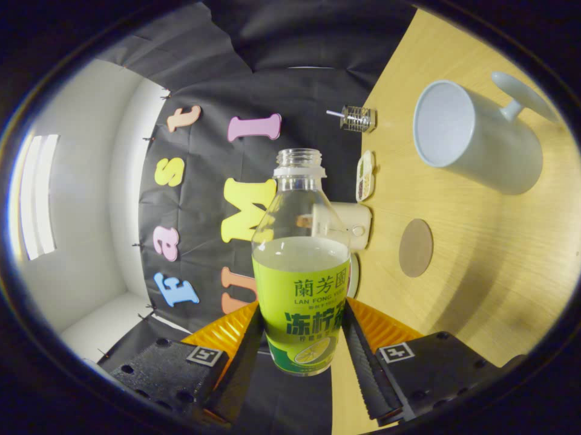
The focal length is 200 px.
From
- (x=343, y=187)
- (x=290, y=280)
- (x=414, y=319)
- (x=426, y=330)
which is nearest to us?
(x=290, y=280)

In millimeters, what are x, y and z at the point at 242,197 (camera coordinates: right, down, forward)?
(-219, -106, 866)

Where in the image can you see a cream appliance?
[350,223]

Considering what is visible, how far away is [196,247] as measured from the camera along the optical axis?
92.0 cm

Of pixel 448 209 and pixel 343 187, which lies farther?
pixel 343 187

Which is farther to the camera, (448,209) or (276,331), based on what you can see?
(448,209)

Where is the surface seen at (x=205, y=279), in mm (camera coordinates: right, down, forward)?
(-462, 377, 928)

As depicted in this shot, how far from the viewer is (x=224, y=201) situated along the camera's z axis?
87.8 centimetres

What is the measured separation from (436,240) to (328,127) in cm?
75.3

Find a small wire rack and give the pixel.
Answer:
(357,118)

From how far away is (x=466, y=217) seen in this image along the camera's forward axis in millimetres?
147

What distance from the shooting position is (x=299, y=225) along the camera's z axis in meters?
0.097

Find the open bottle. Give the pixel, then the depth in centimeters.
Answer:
[301, 266], 9.0 centimeters

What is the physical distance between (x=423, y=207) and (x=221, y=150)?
0.889 m

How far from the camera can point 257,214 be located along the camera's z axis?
0.863m

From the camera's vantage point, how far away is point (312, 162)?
104 millimetres

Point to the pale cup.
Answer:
(474, 136)

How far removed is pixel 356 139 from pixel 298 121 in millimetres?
281

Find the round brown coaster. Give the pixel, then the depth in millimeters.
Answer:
(416,248), 252 millimeters

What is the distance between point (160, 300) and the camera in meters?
0.970

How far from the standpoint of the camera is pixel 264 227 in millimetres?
105

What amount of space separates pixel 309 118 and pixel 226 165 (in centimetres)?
46.0
